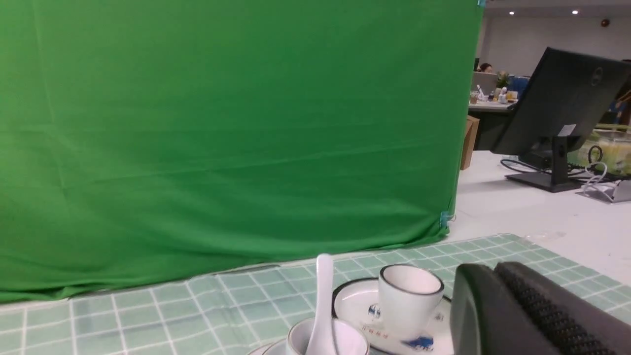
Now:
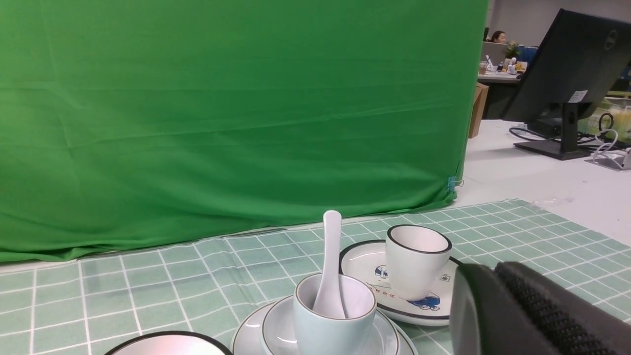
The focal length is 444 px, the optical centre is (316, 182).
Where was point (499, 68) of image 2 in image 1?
[490, 97]
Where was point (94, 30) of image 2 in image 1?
[92, 74]
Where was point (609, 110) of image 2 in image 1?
[598, 143]
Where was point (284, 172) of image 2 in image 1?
[277, 209]
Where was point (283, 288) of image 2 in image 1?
[275, 329]
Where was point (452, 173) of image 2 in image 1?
[444, 208]
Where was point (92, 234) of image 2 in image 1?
[84, 273]
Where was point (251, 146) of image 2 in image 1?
[245, 184]
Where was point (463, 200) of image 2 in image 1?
[456, 235]
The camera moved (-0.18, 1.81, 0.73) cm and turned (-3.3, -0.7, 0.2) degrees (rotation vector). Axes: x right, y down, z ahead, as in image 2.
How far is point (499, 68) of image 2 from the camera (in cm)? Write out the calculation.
In image 1: (490, 97)
Lens distortion: small
With the camera's turn undone = (490, 97) rotated by (3.3, 0.7, -0.2) degrees = (498, 69)
Disparity in x = 498 - 499 = -1 px, too small to triangulate
Depth ≈ 405.0 cm
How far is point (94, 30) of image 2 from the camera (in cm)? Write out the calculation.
In image 1: (92, 74)
Lens distortion: small
With the camera's turn undone = (92, 74) rotated by (3.3, 0.7, -0.2) degrees = (95, 48)
Disparity in y = 48 - 30 = 18 px
Pixels from centre = 48 - 182 = -134 px
Depth = (focal length * move down - pixels from centre * move ahead) / disparity = (444 * 1.81 - (-134) * 0.73) / 18 = (803.64 - (-97.82)) / 18 = 901.46 / 18 = 50.1 cm
